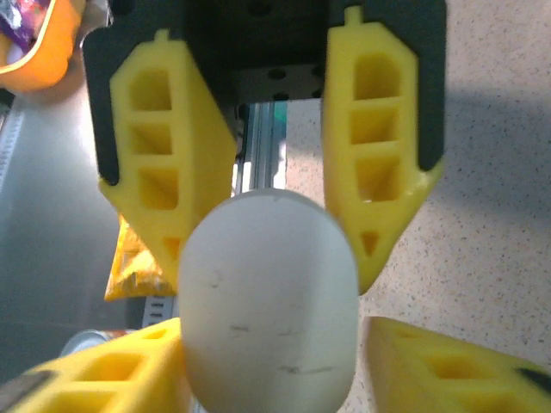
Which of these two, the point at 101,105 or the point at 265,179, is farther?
the point at 265,179

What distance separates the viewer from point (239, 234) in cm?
7.0

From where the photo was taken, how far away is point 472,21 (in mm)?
400

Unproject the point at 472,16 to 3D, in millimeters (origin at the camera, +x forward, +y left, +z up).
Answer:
(401, -235, 233)

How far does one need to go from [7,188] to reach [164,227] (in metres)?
0.65

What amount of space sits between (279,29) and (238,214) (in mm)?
63

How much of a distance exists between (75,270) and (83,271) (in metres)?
0.01

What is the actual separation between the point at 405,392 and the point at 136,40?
0.10 metres

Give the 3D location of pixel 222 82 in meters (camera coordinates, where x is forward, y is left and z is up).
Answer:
(0.111, 0.018, 0.042)

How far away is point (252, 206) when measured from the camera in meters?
0.07

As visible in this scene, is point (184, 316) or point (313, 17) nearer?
point (184, 316)

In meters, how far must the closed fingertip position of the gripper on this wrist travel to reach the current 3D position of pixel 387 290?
0.27

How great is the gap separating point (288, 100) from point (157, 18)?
0.07 metres

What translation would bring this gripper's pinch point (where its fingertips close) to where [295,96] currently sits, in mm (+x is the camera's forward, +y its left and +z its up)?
(41, -6, 80)

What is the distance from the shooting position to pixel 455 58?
0.39 meters

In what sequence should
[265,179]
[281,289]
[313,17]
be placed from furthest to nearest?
[265,179] → [313,17] → [281,289]

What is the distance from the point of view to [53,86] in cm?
61.6

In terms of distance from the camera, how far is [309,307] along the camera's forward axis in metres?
0.07

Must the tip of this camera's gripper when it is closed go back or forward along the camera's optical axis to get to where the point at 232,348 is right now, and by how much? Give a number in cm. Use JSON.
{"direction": "back", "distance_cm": 2.2}

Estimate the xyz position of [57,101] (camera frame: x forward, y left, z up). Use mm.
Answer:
(598, 394, 194)

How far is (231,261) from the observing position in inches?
2.74

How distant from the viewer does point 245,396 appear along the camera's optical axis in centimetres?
7.4

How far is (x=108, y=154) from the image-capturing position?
8.3 centimetres

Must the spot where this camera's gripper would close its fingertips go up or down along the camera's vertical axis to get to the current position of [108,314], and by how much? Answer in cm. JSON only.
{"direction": "down", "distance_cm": 10.0}

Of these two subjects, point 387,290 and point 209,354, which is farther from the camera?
point 387,290

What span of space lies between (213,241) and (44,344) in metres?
0.50

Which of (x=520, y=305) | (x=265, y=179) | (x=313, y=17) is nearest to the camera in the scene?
(x=313, y=17)
